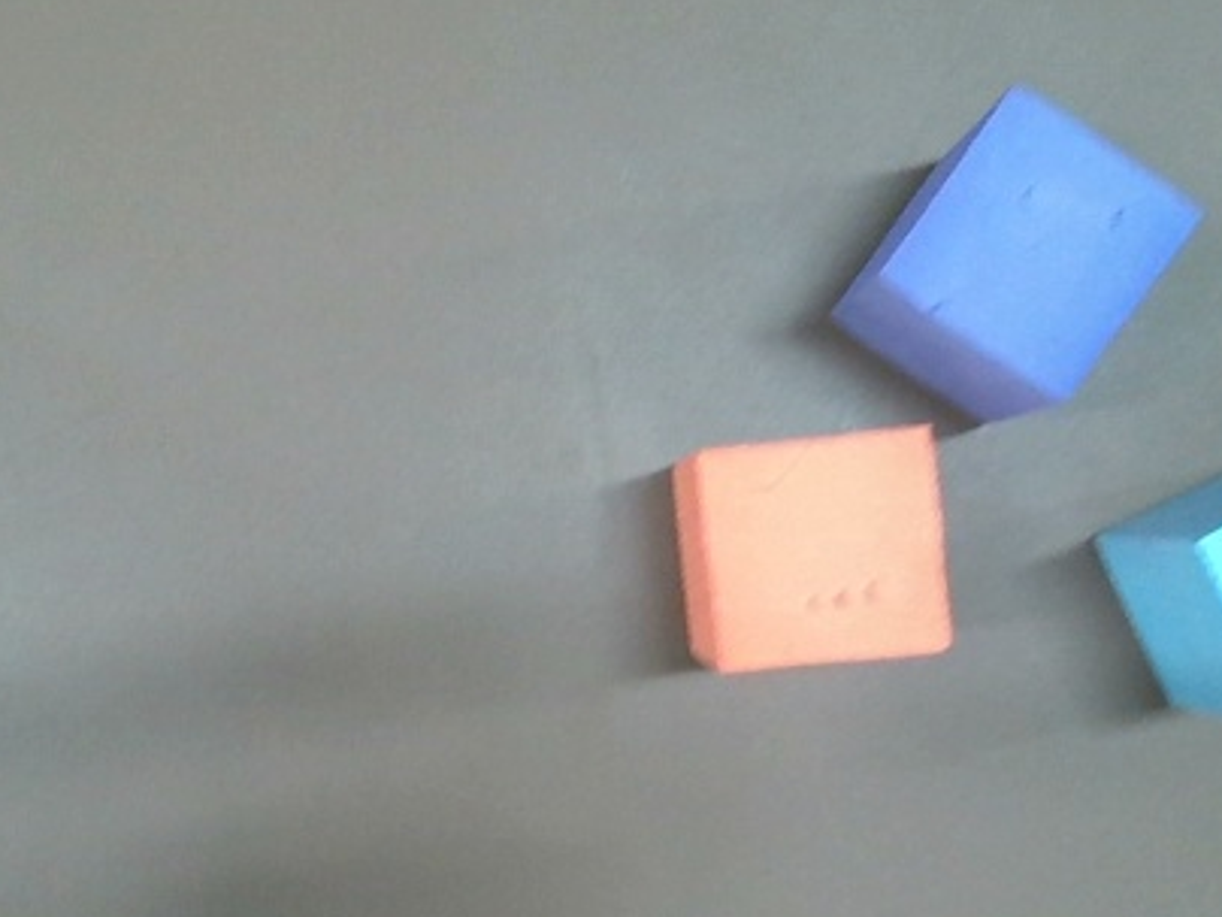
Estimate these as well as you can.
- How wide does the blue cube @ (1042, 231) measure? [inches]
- Close to 2.5 in.
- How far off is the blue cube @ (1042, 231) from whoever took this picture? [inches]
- Maybe 11.8 in.
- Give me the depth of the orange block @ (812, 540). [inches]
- The depth is 12.0 in.
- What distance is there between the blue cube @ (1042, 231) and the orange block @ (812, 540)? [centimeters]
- Roughly 9.8 cm in a straight line.
